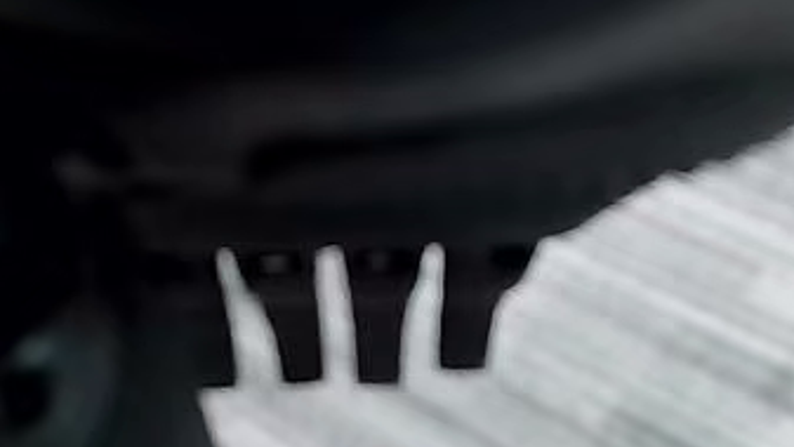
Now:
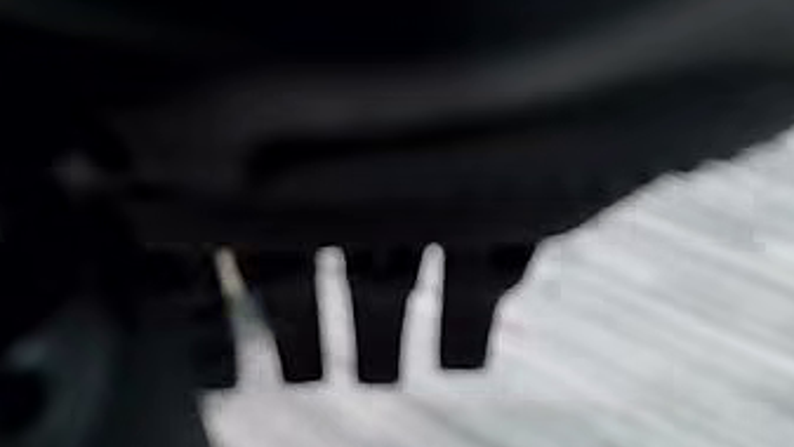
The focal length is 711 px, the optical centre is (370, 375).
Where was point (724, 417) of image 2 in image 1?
[611, 355]
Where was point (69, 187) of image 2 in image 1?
on the gripper
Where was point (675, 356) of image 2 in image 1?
[568, 295]
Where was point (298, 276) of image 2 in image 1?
on the gripper
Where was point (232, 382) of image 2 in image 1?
on the gripper
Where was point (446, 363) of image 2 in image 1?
on the gripper
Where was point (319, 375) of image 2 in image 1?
on the gripper
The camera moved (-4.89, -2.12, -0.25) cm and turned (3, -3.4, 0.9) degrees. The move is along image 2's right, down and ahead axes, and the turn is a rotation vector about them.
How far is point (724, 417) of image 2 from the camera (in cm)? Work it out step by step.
Same point in image 1: (611, 355)
Lens distortion: small
Without the rotation = (611, 355) rotated by (-3, 3.4, -0.9) degrees = (659, 388)
Shift in x = 659 - 724 = -65 px
Pixels from centre = 659 - 370 = 289 px
Depth = (focal length * move right - pixels from centre * move ahead) / shift = (711 * (-4.89) - 289 * (-0.25)) / (-65) = (-3476.79 - (-72.25)) / (-65) = -3404.54 / (-65) = 52.4 cm
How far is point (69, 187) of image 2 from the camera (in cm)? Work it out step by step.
Same point in image 1: it moves with the camera, so can't triangulate
Depth by eye ≈ 6.2 cm
